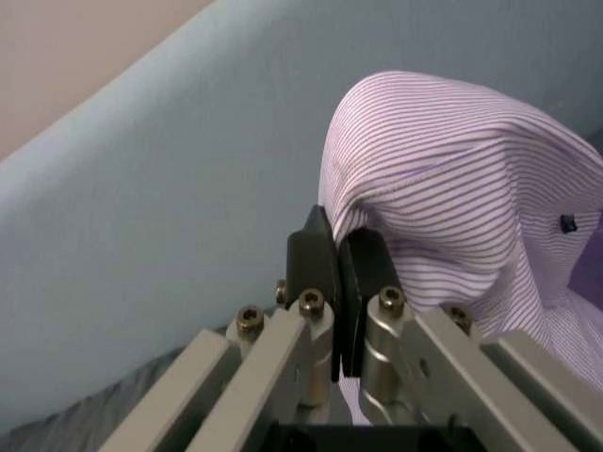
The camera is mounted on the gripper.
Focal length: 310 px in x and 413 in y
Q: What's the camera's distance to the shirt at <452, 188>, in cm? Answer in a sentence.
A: Along the camera's viewing axis, the shirt at <452, 188> is 11.0 centimetres out.
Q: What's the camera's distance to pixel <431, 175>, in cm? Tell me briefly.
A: Along the camera's viewing axis, pixel <431, 175> is 10.9 centimetres out.
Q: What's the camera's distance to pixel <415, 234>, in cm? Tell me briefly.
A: Along the camera's viewing axis, pixel <415, 234> is 11.8 centimetres out.
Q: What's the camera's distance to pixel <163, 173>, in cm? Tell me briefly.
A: Along the camera's viewing axis, pixel <163, 173> is 47.5 centimetres out.
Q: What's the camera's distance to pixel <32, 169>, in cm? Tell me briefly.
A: Along the camera's viewing axis, pixel <32, 169> is 47.7 centimetres out.
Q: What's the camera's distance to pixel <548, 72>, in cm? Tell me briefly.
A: Along the camera's viewing axis, pixel <548, 72> is 44.2 centimetres out.
